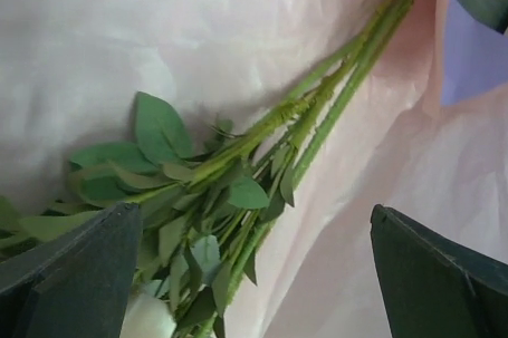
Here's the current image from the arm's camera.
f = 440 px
Determine if the pink paper sheet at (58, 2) is positioned left of the end effector.
Options: Yes | No
Yes
How far should I advance the hand so its fingertips are level with the pink paper sheet?
Options: 14.4cm | 4.7cm | 2.6cm | 8.2cm
8.2cm
